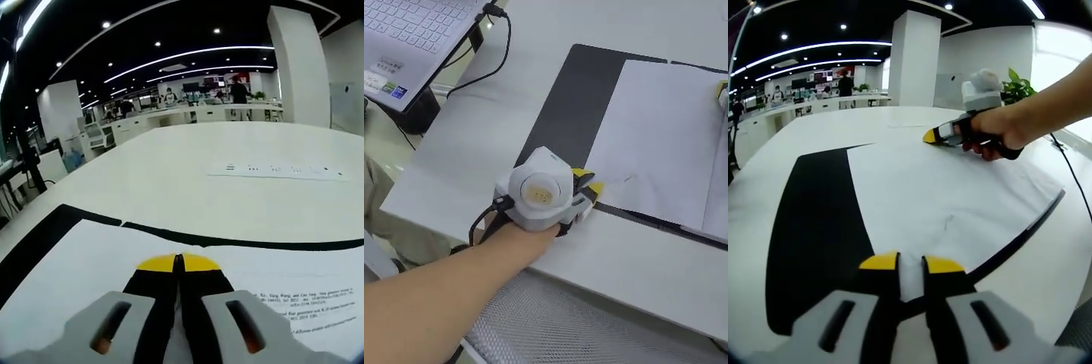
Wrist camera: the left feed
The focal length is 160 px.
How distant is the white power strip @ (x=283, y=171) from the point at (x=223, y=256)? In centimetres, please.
20.6
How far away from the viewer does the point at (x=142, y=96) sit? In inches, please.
202.1
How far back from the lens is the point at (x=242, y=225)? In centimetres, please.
15.5
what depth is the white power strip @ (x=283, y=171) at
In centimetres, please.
24.0
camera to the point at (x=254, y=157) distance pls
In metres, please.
0.305
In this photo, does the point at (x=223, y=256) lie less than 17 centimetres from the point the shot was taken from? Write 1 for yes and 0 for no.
1
